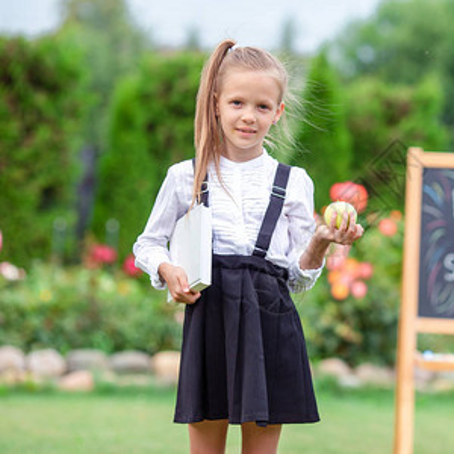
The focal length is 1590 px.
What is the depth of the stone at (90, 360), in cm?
981.4
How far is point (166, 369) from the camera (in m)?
9.901
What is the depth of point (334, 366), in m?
10.436
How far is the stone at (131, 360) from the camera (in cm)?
1009.6
